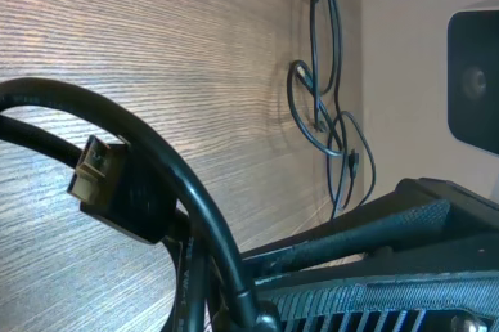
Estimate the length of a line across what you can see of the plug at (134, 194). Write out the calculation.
Actual size ≈ 2.2 cm
Opposite edges: (78, 164), (174, 215)
Size in pixels = √((174 - 78)² + (215 - 164)²) = 109 px
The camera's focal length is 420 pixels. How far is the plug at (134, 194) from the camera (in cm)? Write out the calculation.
Depth = focal length × actual size / size in pixels = 420 × 2.2 / 109 = 8.5 cm
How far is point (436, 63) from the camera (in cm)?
71.6
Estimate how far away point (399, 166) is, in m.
0.797
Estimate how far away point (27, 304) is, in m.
0.182
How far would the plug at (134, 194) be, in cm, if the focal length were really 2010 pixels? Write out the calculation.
Depth = focal length × actual size / size in pixels = 2010 × 2.2 / 109 = 40.6 cm
